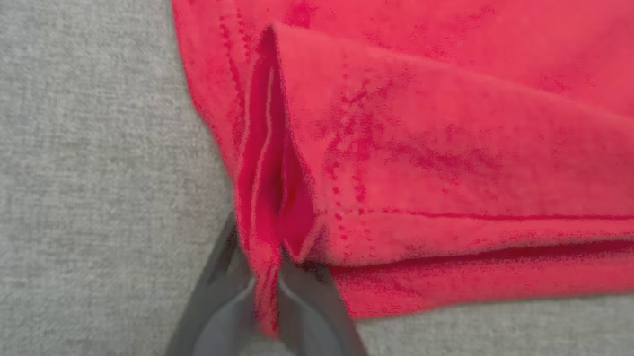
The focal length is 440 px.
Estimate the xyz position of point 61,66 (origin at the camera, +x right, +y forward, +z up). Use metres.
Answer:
(-0.062, 0.100, 0.028)

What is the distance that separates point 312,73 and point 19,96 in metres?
0.068

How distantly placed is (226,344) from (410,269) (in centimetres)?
5.5

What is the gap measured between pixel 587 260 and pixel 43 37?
0.153 meters

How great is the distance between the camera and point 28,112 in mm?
93

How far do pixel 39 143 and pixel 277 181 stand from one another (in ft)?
0.180

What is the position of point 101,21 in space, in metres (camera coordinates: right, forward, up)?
(-0.055, 0.108, 0.041)

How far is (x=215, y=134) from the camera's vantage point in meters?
0.103

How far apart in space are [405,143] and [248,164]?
35mm

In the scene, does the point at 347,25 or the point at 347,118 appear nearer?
the point at 347,118

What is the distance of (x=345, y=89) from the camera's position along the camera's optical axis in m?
0.094

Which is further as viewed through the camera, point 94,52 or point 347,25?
point 347,25

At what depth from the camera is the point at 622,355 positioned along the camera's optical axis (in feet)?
0.390

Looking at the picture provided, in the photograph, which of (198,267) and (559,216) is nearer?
(198,267)

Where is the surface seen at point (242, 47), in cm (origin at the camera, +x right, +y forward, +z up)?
(-1.9, 11.2, 3.4)

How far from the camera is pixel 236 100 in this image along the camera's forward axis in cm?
10.5

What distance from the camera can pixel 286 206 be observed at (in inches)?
3.69

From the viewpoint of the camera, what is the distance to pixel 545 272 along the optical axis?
0.120m

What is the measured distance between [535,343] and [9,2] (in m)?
0.158

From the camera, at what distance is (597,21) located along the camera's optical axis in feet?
0.514

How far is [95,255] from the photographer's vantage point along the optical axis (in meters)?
0.088
